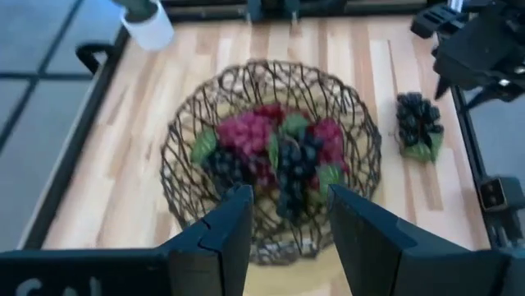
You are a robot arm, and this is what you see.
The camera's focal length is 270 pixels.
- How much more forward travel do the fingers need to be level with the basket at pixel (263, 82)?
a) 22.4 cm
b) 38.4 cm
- b
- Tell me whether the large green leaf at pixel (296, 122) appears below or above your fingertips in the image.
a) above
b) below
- a
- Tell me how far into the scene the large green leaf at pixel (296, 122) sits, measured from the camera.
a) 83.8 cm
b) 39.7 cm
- b
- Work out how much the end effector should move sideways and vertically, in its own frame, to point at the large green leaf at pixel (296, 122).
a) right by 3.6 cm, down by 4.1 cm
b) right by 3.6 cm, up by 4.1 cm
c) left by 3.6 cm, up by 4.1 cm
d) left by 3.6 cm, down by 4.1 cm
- a
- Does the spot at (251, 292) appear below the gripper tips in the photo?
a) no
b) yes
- b
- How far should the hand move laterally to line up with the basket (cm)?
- Left by 1.4 cm
